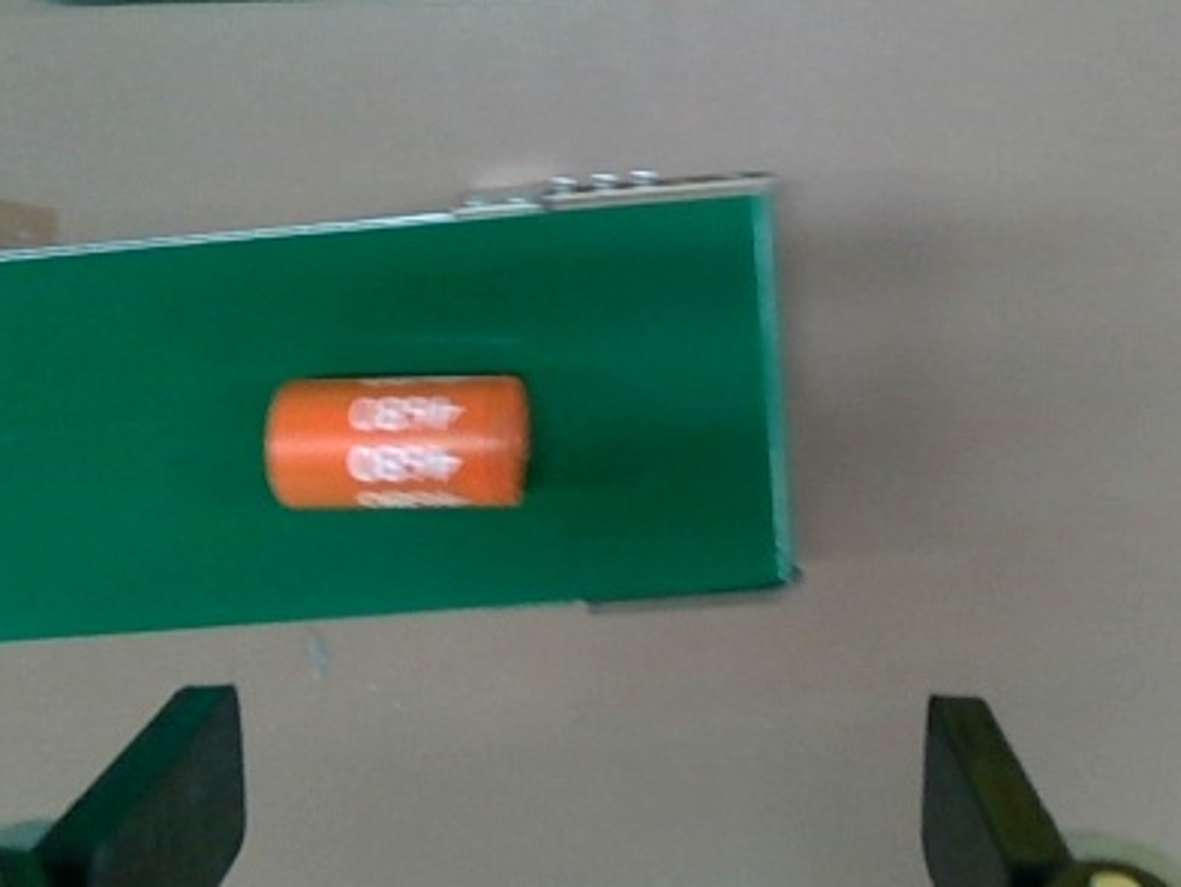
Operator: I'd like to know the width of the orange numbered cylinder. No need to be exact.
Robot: 4 cm, roughly.
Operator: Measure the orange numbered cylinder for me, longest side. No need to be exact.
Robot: 9 cm or so.
